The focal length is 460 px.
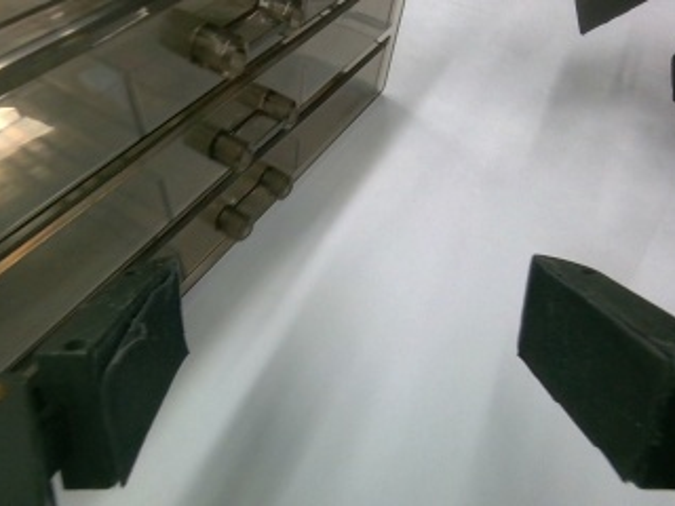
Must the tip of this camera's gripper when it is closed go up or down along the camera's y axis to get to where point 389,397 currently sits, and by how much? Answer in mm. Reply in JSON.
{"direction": "down", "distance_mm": 42}

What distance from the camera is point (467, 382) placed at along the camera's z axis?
162mm

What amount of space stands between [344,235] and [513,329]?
0.07 meters

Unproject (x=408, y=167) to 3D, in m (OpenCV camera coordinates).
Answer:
(0.033, -0.040, 0.218)

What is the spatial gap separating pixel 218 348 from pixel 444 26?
25.5 cm

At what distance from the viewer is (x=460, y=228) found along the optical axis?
0.661ft

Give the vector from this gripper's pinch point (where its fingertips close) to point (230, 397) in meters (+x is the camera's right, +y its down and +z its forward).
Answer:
(-0.037, 0.040, 0.032)

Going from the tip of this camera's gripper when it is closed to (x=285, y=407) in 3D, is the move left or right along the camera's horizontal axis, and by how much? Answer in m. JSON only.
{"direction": "left", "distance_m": 0.019}

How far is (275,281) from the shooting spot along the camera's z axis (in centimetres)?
17.1

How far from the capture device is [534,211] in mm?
215

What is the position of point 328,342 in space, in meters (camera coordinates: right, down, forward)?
(-0.004, 0.032, 0.161)

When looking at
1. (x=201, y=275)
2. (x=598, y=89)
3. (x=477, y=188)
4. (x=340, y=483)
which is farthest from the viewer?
(x=598, y=89)

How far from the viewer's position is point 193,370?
0.483 feet

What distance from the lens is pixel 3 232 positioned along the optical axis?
0.266ft

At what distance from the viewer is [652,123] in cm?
26.9

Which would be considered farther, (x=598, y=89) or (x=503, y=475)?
(x=598, y=89)

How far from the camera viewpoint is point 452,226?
0.20m

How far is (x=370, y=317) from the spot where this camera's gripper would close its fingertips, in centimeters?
6.0

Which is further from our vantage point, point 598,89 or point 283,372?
point 598,89

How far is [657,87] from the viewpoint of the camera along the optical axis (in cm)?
29.2

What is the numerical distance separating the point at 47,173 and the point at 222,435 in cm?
9.1

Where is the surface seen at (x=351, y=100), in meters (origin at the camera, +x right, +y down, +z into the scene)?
(0.006, -0.072, 0.215)

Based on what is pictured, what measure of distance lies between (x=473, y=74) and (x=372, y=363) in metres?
0.19

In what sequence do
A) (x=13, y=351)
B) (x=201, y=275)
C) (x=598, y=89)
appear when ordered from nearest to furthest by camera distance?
(x=13, y=351) < (x=201, y=275) < (x=598, y=89)

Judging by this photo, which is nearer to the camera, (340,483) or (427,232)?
(340,483)

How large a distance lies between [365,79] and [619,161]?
139 millimetres

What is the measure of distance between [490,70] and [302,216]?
0.537 feet
